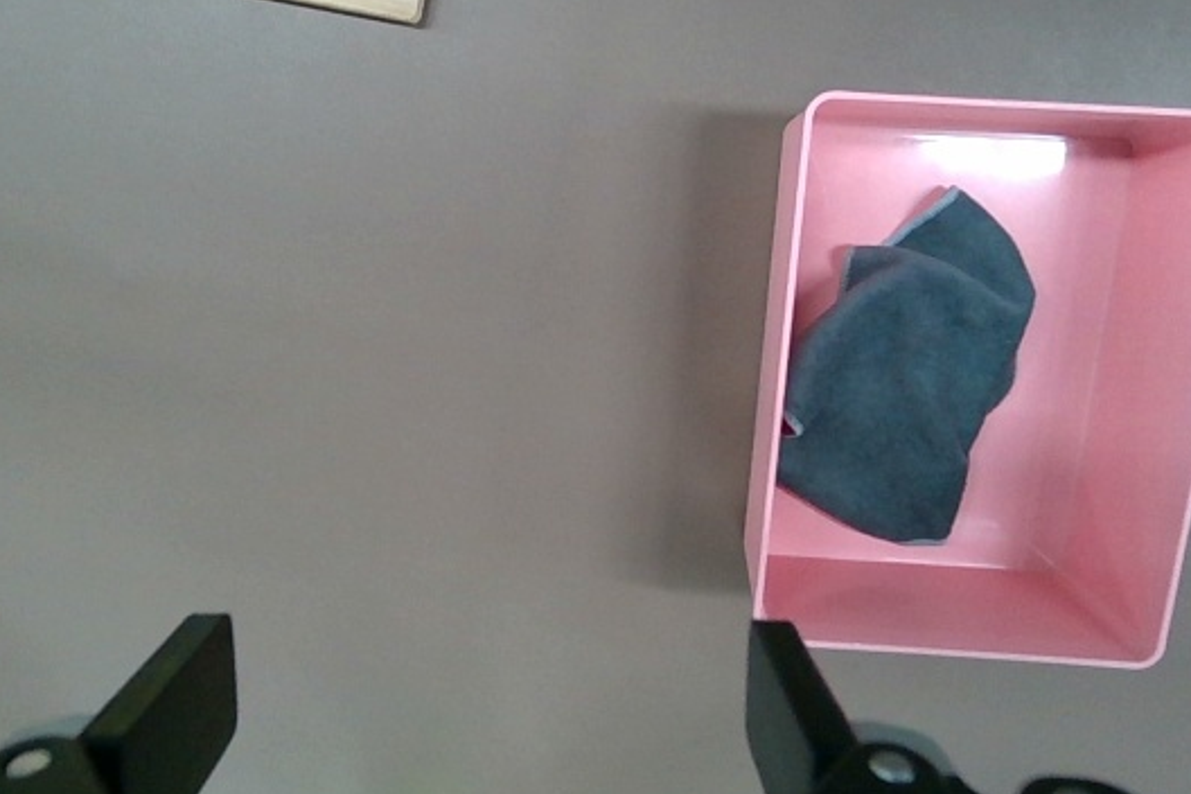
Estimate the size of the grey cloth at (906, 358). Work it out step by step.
Real size ≈ 22.7 cm
Edge pixels: (839, 519), (973, 201)
Apparent size = √((973 − 839)² + (519 − 201)²) = 345 px
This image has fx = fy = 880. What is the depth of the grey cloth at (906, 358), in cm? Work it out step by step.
Depth = focal length × real size ÷ apparent size = 880 × 22.7 ÷ 345 = 57.9 cm
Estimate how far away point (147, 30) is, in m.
0.569
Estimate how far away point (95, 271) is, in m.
0.602
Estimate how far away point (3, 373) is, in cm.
62.0
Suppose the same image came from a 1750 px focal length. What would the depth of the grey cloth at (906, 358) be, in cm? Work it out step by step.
Depth = focal length × real size ÷ apparent size = 1750 × 22.7 ÷ 345 = 115.1 cm
